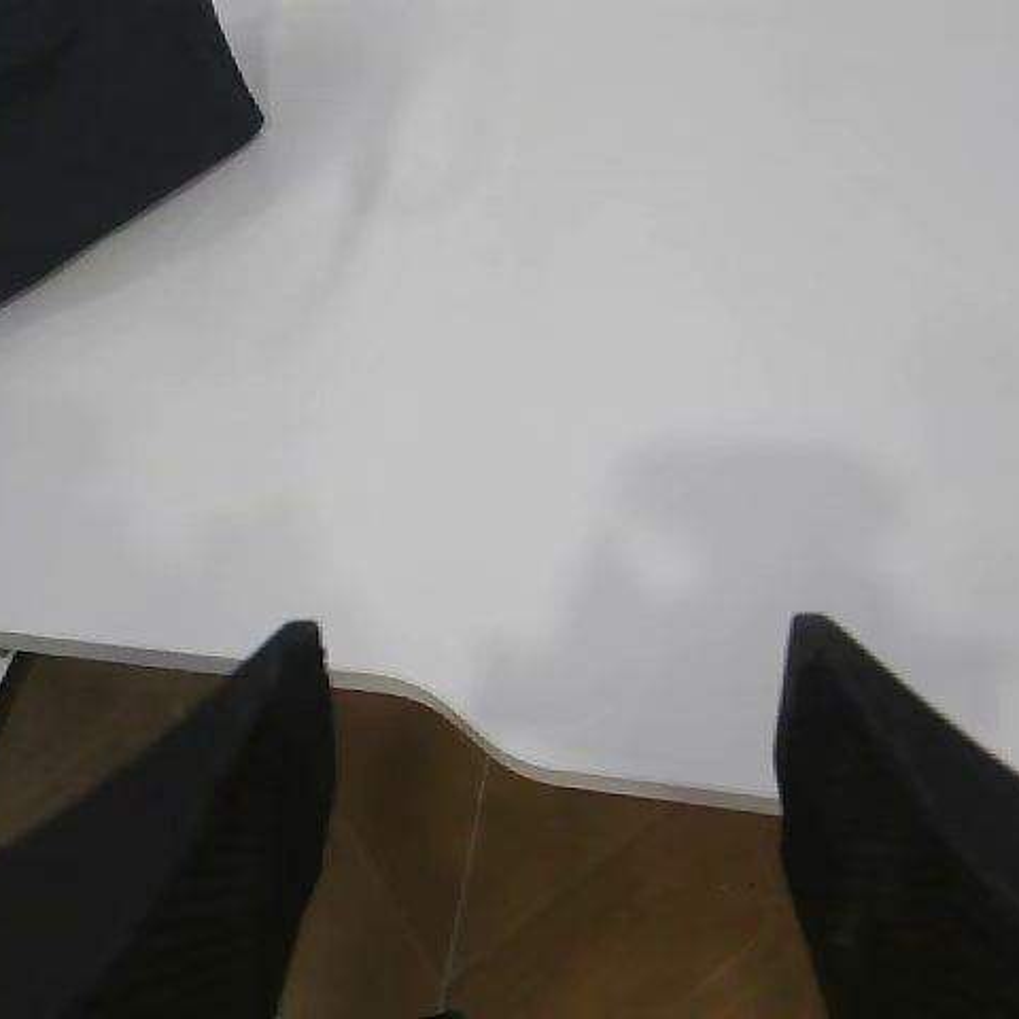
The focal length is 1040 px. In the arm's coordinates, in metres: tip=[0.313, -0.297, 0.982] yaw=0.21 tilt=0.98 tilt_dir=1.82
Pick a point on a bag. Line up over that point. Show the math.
Bag: at (24, 149)
Going straight down, the gripper lands at: (582, 958)
Offset right in the image: about -0.224 m
Offset up in the image: about 0.311 m
Image right, in the arm's axes = (cos(yaw), sin(yaw)) = (cos(0.21), sin(0.21)) = (0.978, 0.208)
Image up, in the arm's axes = (-sin(yaw), cos(yaw)) = (-0.208, 0.978)
Move = offset right * image right + offset up * image up = -0.224 * (0.978, 0.208) + 0.311 * (-0.208, 0.978) = (-0.284, 0.258) m
New position = tip + move = (0.313, -0.297) + (-0.284, 0.258) = (0.029, -0.039) m
Length of the move = sqrt((-0.284)^2 + 0.258^2) = 0.384 m
Lined up before the move (within 0.02 m)? 0.384 >= 0.02, so no
